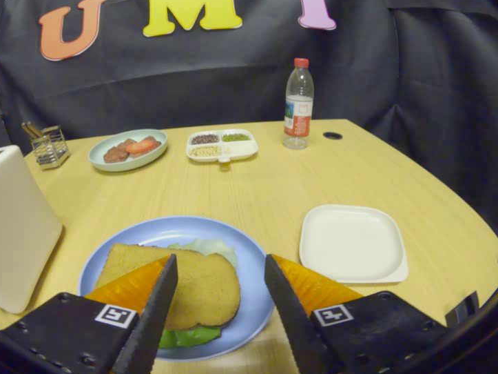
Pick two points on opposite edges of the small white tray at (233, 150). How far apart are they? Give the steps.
True span ≈ 16.6 cm
Edges: (185, 149), (256, 143)
Span in the image = sqrt((256 - 185)^2 + (149 - 143)^2) = 71 px
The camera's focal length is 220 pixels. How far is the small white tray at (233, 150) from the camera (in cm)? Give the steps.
Distance from the camera = focal length * true span / span in the image = 220 * 16.6 / 71 = 51.4 cm
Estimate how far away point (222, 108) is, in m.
0.781
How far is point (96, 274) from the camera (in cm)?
17.3
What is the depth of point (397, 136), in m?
0.809
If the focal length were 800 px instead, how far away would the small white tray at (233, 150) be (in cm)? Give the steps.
Distance from the camera = focal length * true span / span in the image = 800 * 16.6 / 71 = 187.0 cm
